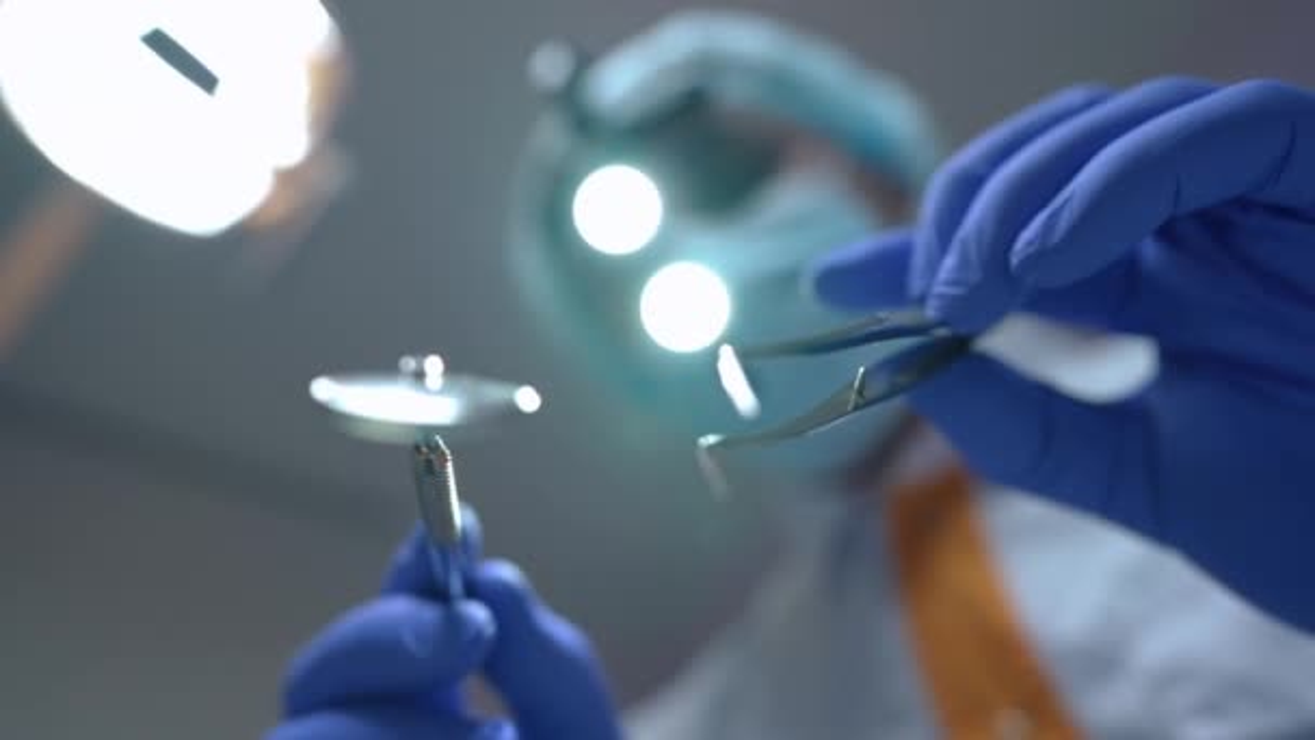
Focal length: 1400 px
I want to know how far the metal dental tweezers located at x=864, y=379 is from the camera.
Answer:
~28 cm.
